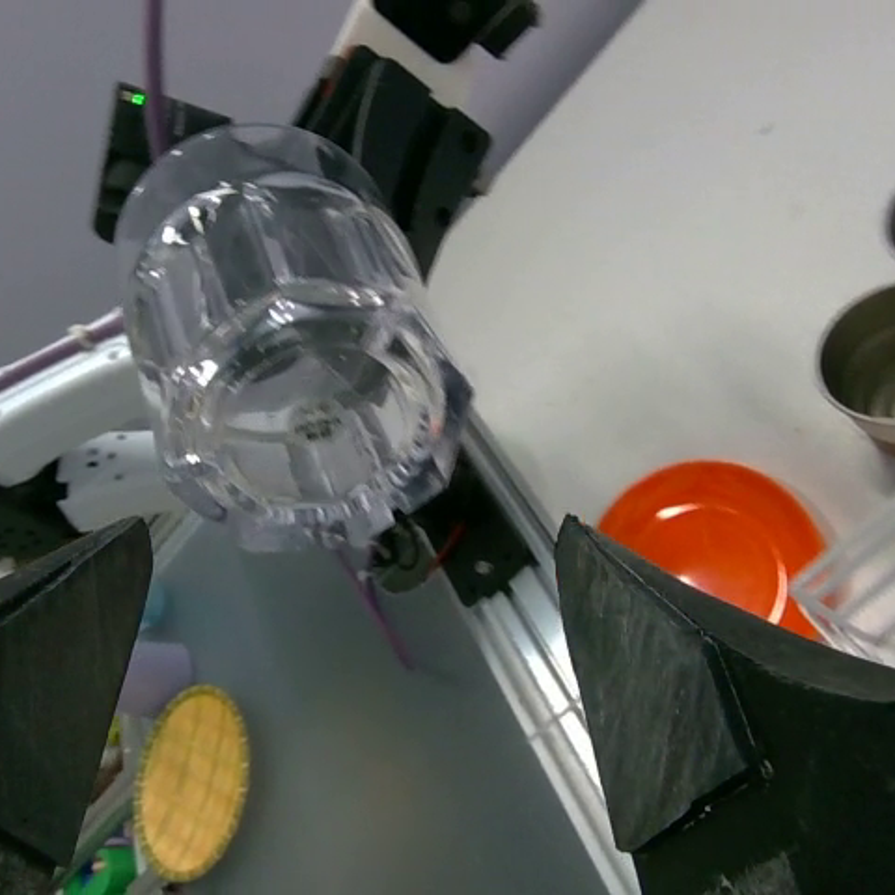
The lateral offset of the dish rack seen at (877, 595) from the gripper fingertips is 27.7 centimetres right.
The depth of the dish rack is 39.5 centimetres.
